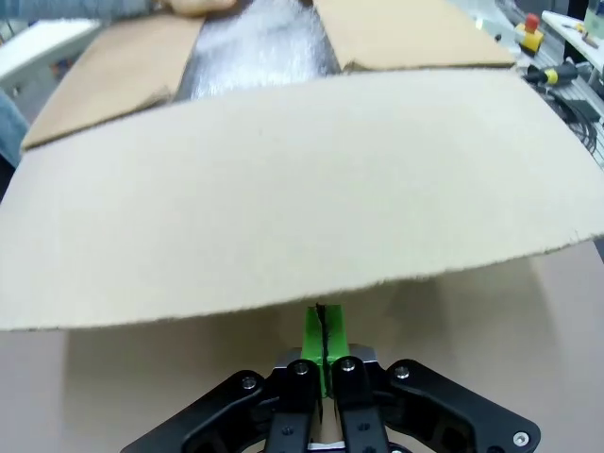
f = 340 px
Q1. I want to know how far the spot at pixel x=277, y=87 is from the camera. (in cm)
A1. 17.5 cm

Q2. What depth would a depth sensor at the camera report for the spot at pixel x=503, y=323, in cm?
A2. 19.5 cm

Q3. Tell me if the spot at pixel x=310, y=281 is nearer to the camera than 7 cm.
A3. no

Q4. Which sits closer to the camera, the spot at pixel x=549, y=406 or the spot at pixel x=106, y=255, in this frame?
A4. the spot at pixel x=106, y=255

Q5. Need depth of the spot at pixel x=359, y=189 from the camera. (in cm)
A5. 12.8 cm

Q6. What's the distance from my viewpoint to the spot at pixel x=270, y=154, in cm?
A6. 14.4 cm

